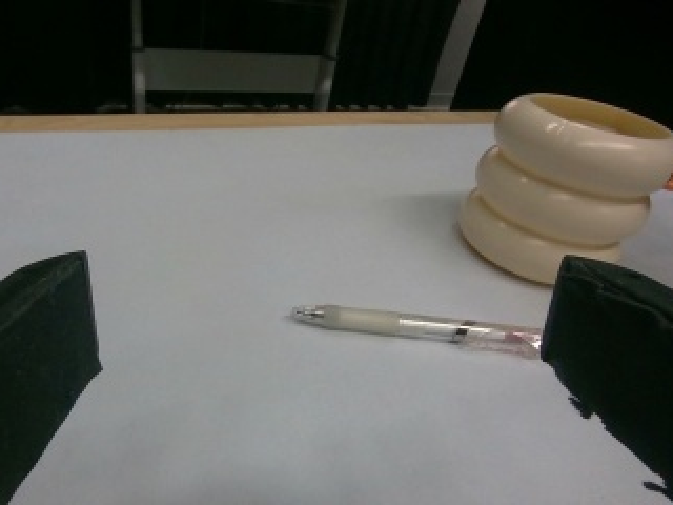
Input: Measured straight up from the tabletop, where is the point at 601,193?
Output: about 6.9 cm
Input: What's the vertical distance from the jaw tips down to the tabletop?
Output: about 9.6 cm
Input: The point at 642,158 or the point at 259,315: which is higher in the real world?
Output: the point at 642,158
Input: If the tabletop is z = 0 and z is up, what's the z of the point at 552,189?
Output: about 6.4 cm
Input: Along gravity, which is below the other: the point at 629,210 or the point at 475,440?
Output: the point at 475,440
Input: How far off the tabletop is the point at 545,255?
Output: about 2.6 cm
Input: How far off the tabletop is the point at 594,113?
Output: about 9.4 cm
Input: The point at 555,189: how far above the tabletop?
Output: about 6.5 cm
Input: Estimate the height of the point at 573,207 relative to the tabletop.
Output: about 5.9 cm
